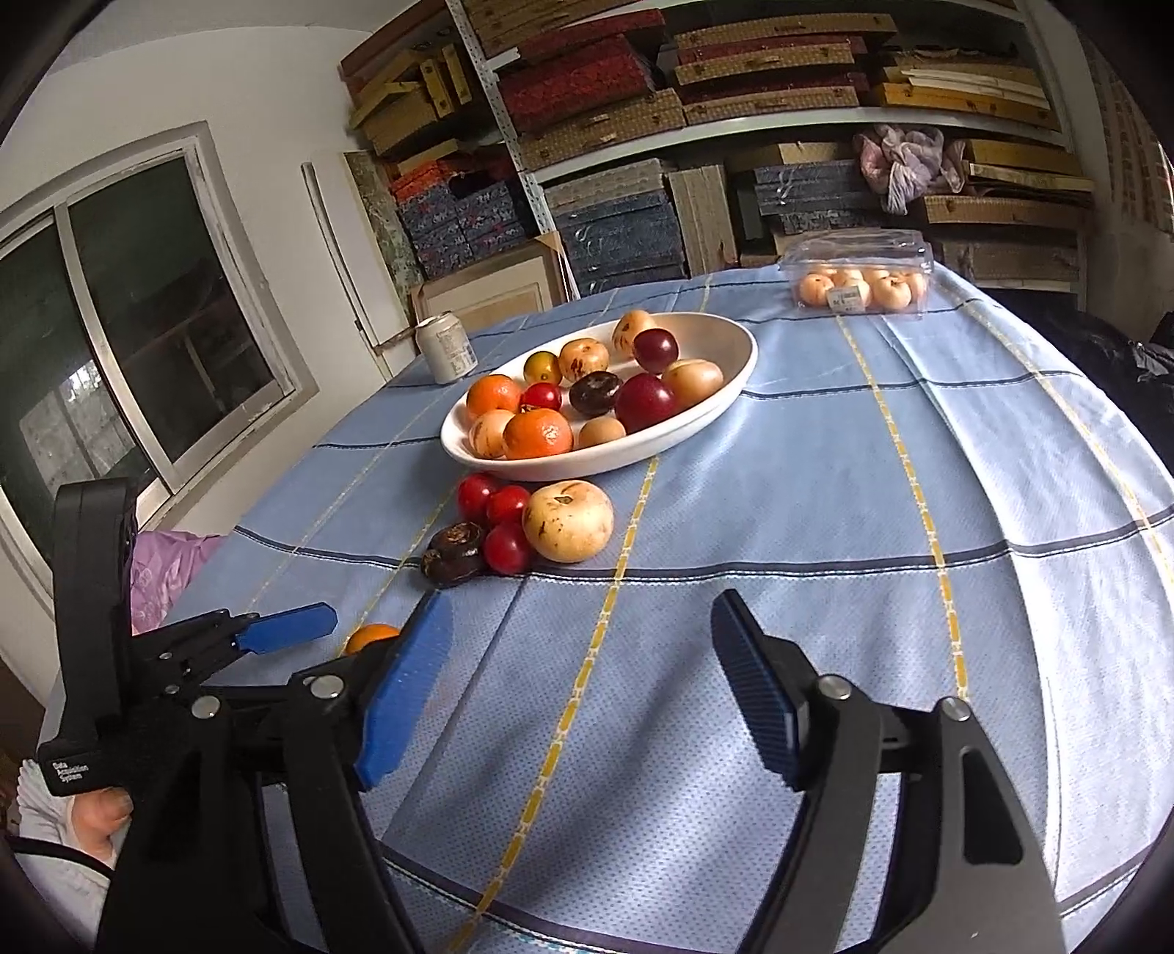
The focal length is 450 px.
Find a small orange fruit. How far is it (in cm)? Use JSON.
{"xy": [540, 432], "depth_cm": 27.7}
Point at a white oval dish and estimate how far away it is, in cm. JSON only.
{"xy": [715, 339], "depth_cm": 36.5}
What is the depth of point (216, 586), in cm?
33.7
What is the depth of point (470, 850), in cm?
12.3
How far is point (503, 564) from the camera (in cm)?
23.7
